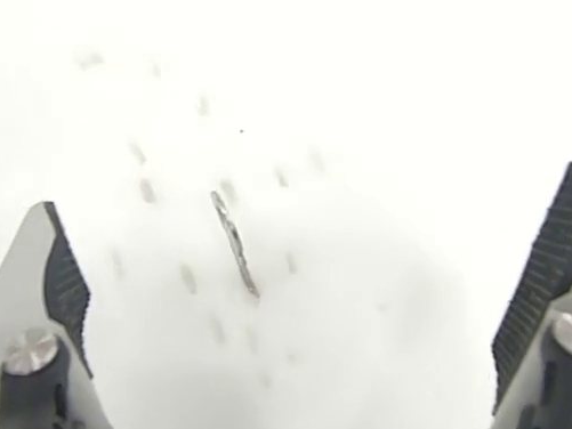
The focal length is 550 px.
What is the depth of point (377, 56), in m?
0.197
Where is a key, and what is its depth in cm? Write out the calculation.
Pixel: (236, 242)
Opposite edges: (215, 191), (256, 297)
Size in pixels = sqrt((256 - 215)^2 + (297 - 191)^2) = 114 px
Real size ≈ 3.6 cm
Distance from the camera = focal length * real size / size in pixels = 550 * 3.6 / 114 = 17.4 cm
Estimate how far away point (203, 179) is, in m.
0.176
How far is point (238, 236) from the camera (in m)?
0.171
